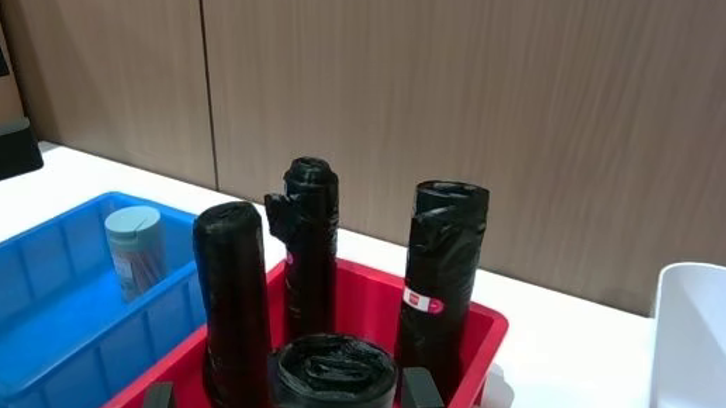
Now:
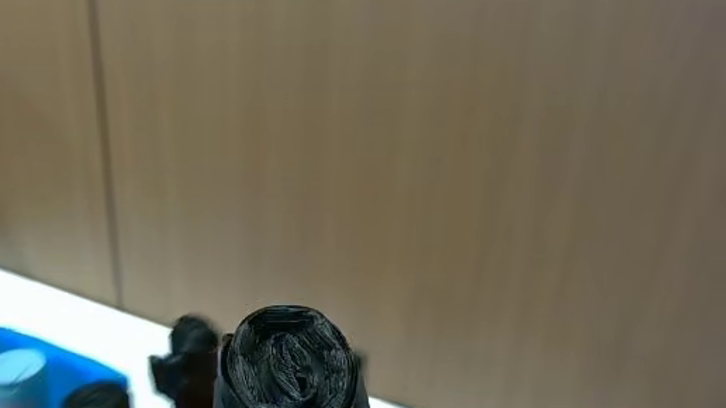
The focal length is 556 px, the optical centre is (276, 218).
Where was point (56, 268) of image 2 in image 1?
[156, 152]
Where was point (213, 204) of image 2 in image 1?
[314, 74]
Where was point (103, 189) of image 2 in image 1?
[201, 67]
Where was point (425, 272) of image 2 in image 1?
[541, 131]
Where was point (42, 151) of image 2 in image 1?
[141, 32]
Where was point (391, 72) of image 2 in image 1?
out of view
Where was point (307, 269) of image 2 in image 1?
[411, 136]
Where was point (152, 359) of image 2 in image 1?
[268, 200]
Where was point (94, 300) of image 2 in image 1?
[193, 183]
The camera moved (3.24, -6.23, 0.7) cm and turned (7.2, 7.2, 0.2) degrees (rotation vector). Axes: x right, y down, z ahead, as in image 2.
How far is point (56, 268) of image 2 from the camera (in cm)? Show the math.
Same point in image 1: (156, 152)
Lens distortion: small
Without the rotation = (156, 152) rotated by (-7.2, -7.2, -0.2) degrees = (81, 222)
Shift in y = 222 - 268 = -46 px
Pixels from centre = 222 - 218 = 4 px
Depth = (focal length * move down - pixels from centre * move ahead) / shift = (556 * (-6.23) - 4 * 0.7) / (-46) = (-3463.88 - 2.8) / (-46) = -3466.68 / (-46) = 75.4 cm
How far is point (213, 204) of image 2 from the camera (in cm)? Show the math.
Same point in image 1: (314, 74)
Lens distortion: small
Without the rotation = (314, 74) rotated by (-7.2, -7.2, -0.2) degrees = (244, 147)
Shift in y = 147 - 204 = -57 px
Pixels from centre = 147 - 218 = -71 px
Depth = (focal length * move down - pixels from centre * move ahead) / shift = (556 * (-6.23) - (-71) * 0.7) / (-57) = (-3463.88 - (-49.7)) / (-57) = -3414.18 / (-57) = 59.9 cm
